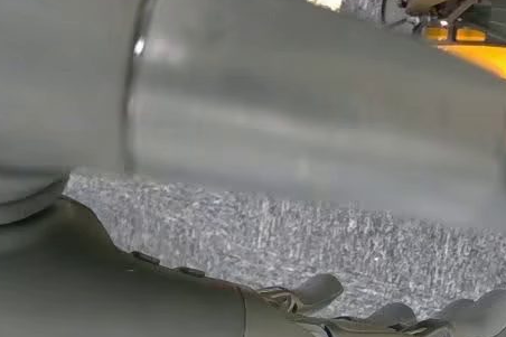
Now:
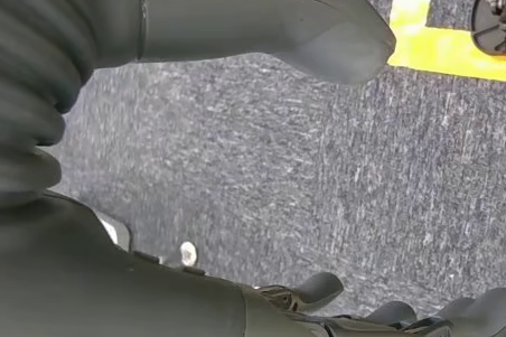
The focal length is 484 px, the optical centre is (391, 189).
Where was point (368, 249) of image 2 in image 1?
[295, 240]
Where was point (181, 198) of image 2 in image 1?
[98, 205]
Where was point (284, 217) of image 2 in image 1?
[209, 216]
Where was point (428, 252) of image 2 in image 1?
[353, 238]
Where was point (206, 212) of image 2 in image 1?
[126, 217]
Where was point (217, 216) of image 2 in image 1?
[138, 220]
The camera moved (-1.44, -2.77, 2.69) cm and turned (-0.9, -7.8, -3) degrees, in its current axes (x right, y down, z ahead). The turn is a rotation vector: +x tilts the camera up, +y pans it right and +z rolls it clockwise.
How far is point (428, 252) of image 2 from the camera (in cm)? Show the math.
Match in image 1: (353, 238)
Lens distortion: small
Corrected for the turn = (353, 238) rotated by (0.9, 7.8, 3) degrees = (417, 230)
Disparity in y = 230 - 252 = -22 px
Pixels from centre = 230 - 189 = 41 px
Depth = (focal length * move down - pixels from centre * move ahead) / disparity = (484 * (-2.77) - 41 * 2.69) / (-22) = (-1340.68 - 110.29) / (-22) = -1450.97 / (-22) = 66.0 cm
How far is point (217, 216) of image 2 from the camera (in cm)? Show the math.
Match in image 1: (138, 220)
Lens distortion: small
Corrected for the turn = (138, 220) rotated by (0.9, 7.8, 3) degrees = (216, 200)
Disparity in y = 200 - 216 = -16 px
Pixels from centre = 200 - 189 = 11 px
Depth = (focal length * move down - pixels from centre * move ahead) / disparity = (484 * (-2.77) - 11 * 2.69) / (-16) = (-1340.68 - 29.59) / (-16) = -1370.27 / (-16) = 85.6 cm
